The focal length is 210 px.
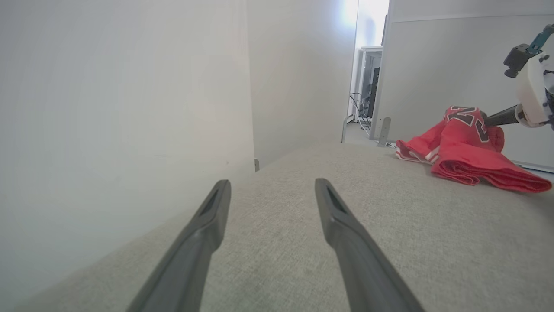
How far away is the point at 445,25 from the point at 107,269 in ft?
4.629

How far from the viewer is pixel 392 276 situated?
5.9 centimetres

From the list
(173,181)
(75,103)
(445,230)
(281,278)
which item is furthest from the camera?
(173,181)

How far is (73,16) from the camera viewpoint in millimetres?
232

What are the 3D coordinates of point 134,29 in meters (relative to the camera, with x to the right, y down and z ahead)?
(-0.202, -0.193, 0.289)

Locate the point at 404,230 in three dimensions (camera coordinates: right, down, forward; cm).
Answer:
(11.5, 5.9, 18.9)

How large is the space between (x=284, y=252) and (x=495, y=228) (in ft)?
0.709

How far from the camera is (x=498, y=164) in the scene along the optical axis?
0.888 feet

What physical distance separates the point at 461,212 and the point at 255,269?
0.761ft

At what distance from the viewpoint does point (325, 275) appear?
0.463 ft

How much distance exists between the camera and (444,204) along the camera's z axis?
23.7 centimetres

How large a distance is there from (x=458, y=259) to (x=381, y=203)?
0.083 meters

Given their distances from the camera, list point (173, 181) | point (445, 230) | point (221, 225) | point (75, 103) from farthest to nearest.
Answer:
1. point (173, 181)
2. point (75, 103)
3. point (445, 230)
4. point (221, 225)

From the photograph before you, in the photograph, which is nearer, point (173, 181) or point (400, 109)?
point (173, 181)

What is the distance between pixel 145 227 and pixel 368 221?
368mm

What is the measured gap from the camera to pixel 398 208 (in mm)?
223

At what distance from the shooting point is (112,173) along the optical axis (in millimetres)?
309

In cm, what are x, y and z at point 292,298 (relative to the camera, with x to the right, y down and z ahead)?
(1.0, 8.0, 12.5)

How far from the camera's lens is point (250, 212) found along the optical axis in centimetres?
21.2

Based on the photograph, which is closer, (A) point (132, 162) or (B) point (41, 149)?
(B) point (41, 149)

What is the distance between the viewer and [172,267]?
62 mm

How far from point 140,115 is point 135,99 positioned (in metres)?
0.024

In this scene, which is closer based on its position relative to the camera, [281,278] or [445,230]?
[281,278]
